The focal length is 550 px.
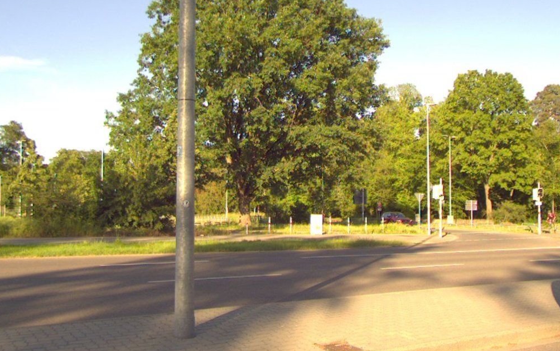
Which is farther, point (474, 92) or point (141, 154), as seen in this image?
point (474, 92)

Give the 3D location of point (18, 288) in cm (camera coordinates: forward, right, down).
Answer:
(849, -420, 174)

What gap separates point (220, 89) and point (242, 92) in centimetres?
264

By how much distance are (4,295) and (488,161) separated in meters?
76.2

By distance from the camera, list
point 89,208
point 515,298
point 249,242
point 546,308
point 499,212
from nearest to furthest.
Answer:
point 546,308 < point 515,298 < point 249,242 < point 89,208 < point 499,212

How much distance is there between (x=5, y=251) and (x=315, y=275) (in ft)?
30.8

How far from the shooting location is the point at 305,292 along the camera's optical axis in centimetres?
879

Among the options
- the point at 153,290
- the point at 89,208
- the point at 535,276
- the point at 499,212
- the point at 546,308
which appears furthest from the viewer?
the point at 499,212

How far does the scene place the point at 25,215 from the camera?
23.7 meters

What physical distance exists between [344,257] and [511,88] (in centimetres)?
7026

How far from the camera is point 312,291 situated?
8.87m

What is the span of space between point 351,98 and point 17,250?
33.8 m

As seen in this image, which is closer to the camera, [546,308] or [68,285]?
[546,308]

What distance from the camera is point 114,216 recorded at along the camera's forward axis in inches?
1015

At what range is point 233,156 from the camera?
4555 cm

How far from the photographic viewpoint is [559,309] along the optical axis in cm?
739

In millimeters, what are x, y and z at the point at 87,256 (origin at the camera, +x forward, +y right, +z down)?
(14242, -5141, 2066)

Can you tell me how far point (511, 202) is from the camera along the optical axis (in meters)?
77.8

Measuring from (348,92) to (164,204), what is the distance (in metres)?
17.4

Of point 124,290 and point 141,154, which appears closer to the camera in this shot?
point 124,290

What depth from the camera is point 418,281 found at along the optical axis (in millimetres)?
10348

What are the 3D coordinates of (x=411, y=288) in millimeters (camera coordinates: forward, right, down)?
(8575, 2016, 1680)

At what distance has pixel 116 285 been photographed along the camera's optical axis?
29.8 ft
